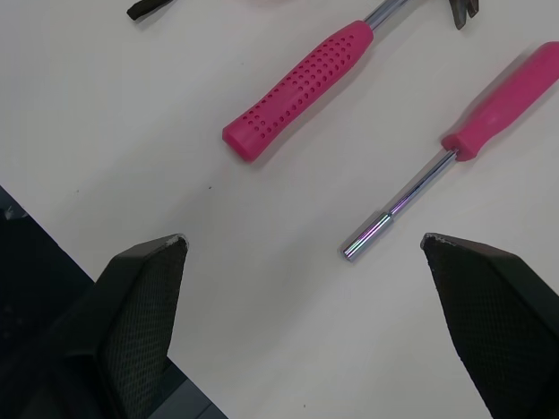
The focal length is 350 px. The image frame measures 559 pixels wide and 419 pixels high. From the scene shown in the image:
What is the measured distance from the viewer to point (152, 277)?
75mm

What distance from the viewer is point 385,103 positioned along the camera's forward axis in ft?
0.740

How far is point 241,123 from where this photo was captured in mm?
204

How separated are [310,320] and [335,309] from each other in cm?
1.7

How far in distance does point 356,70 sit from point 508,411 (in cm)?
20.5

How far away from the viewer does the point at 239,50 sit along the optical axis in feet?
0.730

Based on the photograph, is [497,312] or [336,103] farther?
[336,103]

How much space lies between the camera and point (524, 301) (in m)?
0.062

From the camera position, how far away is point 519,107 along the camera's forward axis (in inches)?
8.30

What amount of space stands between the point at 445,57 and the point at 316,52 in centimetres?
9.0

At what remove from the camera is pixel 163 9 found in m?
0.221

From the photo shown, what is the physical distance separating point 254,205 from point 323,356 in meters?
0.101

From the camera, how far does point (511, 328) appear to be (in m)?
0.065

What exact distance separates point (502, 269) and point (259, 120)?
15.9 cm

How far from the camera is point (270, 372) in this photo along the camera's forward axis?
0.208 meters

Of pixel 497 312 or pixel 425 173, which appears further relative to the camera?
pixel 425 173

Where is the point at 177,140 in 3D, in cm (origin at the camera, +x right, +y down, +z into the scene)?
(-6.3, -4.3, 21.7)

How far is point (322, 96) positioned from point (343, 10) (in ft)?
0.197

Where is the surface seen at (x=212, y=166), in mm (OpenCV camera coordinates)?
(-41, -26, 217)

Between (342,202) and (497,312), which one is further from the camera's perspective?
(342,202)

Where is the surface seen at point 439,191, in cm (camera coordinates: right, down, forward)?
(10.2, -1.1, 22.2)
